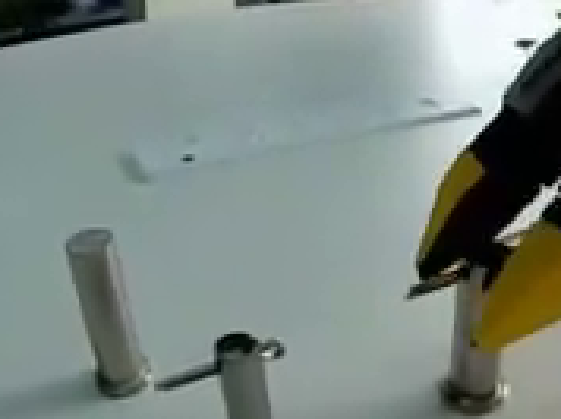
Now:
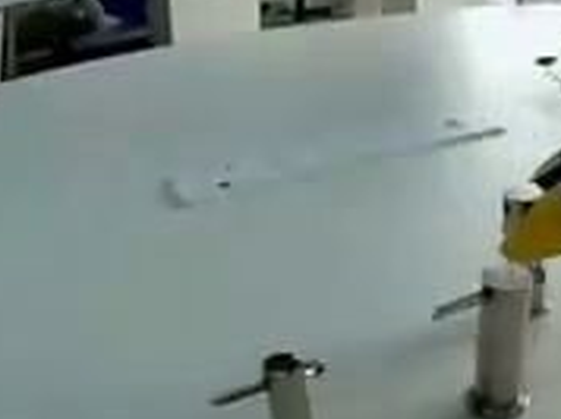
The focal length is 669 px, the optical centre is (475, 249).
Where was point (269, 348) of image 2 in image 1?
[225, 328]
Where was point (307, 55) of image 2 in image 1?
[280, 32]
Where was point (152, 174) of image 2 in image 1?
[115, 147]
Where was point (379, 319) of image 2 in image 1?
[347, 301]
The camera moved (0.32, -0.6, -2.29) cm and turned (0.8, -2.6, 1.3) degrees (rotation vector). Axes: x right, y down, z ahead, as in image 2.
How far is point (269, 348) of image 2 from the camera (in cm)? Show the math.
Same point in image 1: (225, 328)
Lens distortion: too large to triangulate
Depth ~ 30.8 cm
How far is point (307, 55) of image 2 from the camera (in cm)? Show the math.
Same point in image 1: (280, 32)
Lens distortion: too large to triangulate
Depth ~ 87.9 cm
